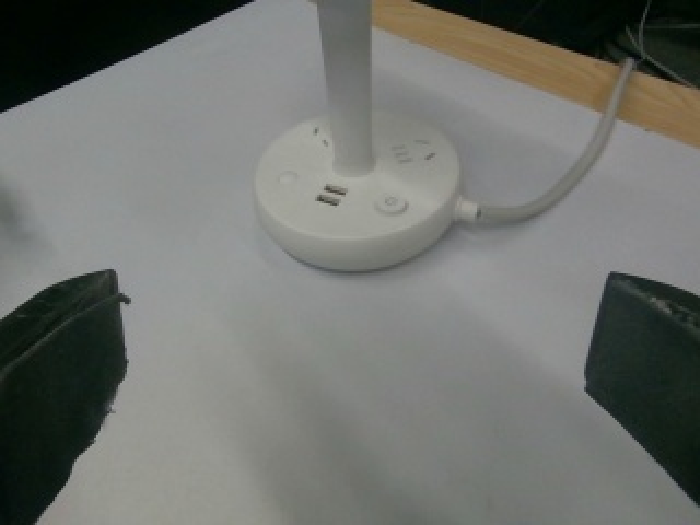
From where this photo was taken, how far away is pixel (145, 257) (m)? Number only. 0.274
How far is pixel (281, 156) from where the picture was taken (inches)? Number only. 11.0
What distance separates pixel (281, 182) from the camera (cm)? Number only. 26.5
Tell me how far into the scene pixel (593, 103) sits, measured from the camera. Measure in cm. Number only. 37.8
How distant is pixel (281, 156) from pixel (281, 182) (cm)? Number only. 2.4
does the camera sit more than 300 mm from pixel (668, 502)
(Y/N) N
